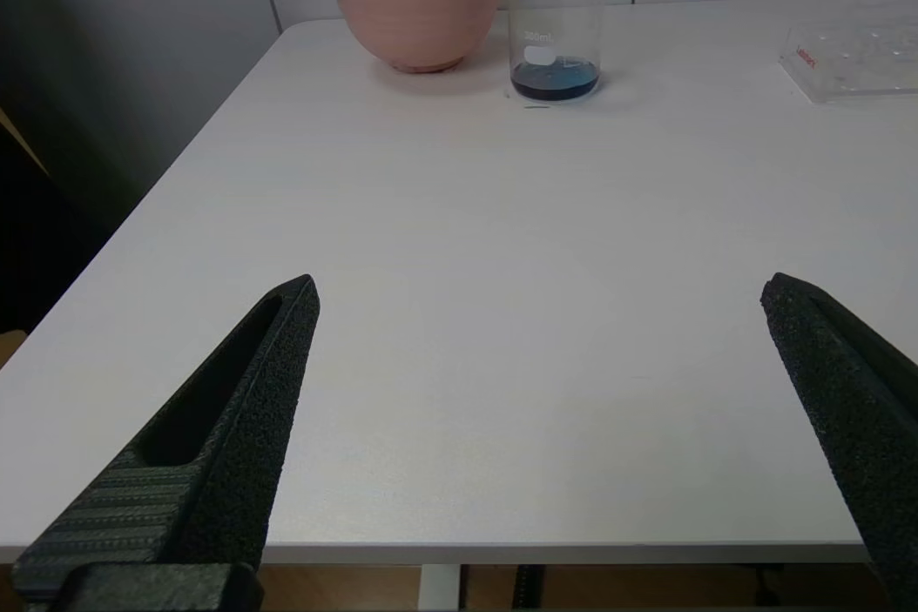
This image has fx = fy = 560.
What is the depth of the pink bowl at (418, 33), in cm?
48.2
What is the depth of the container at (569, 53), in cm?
44.0
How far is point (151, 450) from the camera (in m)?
0.076
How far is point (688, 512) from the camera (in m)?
0.213
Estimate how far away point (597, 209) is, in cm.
34.9
